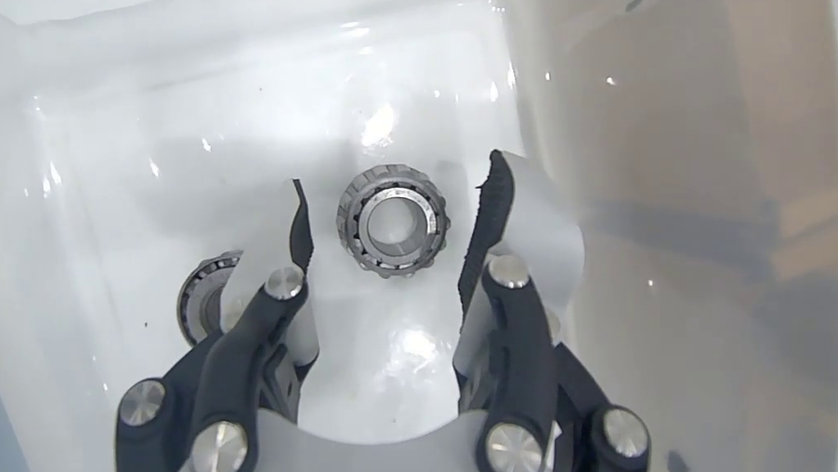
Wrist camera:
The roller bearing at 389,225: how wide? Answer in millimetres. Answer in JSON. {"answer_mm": 35}
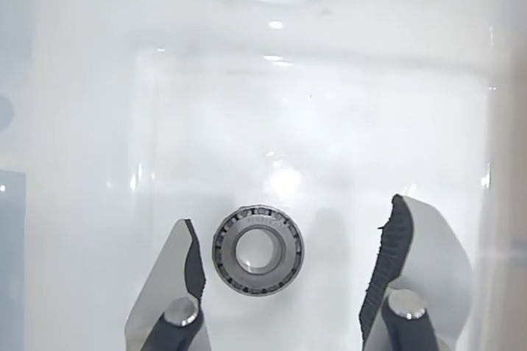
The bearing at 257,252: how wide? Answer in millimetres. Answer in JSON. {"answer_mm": 37}
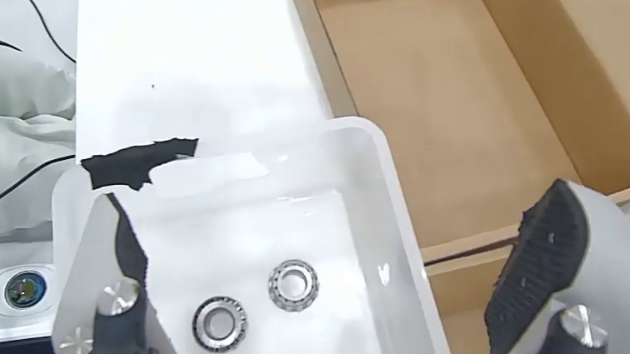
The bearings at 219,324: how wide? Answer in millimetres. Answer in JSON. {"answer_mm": 37}
